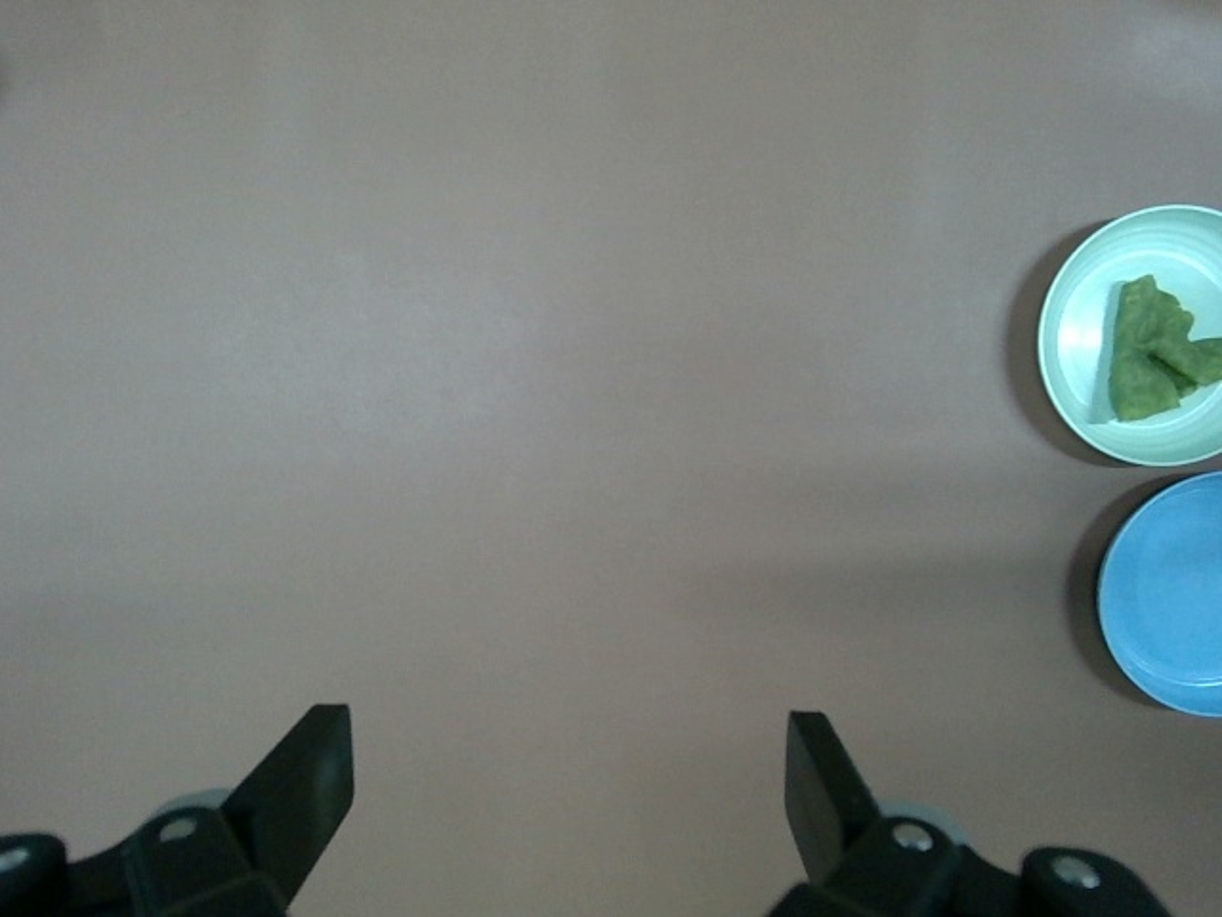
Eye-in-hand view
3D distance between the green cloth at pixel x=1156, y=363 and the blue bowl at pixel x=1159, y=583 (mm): 176
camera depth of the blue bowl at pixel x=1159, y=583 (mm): 591
